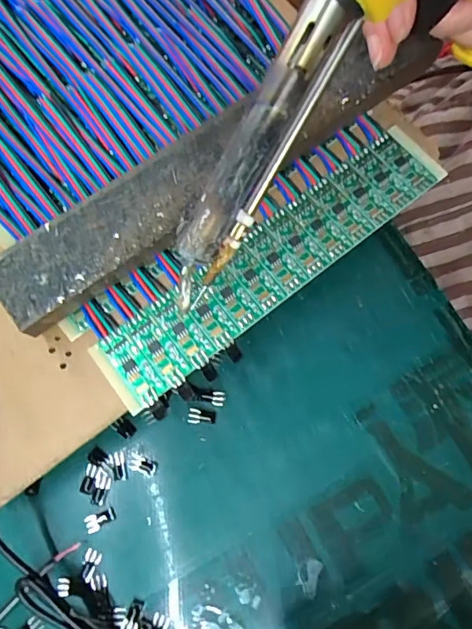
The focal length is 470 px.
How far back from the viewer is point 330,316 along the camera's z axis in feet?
0.743

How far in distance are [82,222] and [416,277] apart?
158 millimetres

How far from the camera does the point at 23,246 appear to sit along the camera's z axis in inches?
6.98

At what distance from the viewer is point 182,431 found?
211 mm

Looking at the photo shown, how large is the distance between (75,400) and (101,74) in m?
0.141

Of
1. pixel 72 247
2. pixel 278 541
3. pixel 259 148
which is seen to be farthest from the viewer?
pixel 278 541

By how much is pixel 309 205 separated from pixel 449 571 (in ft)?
0.536

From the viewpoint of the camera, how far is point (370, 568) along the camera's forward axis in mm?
197

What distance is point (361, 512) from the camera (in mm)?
202

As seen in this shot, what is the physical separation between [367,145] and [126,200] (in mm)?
111

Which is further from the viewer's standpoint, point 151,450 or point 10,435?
point 151,450

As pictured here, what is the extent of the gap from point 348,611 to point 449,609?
0.040 meters

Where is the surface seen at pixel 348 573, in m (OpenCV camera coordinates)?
(0.047, 0.108, 0.196)

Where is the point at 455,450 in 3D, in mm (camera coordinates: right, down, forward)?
(97, 60, 207)

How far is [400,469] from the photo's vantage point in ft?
0.680

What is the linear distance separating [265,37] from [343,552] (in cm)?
23.8

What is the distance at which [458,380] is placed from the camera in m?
0.217

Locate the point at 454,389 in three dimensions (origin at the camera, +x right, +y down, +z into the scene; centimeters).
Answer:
(10.0, 3.4, 21.6)

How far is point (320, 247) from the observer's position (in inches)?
7.84

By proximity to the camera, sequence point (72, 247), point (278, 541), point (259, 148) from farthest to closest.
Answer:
point (278, 541) → point (72, 247) → point (259, 148)

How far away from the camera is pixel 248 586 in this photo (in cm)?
19.4
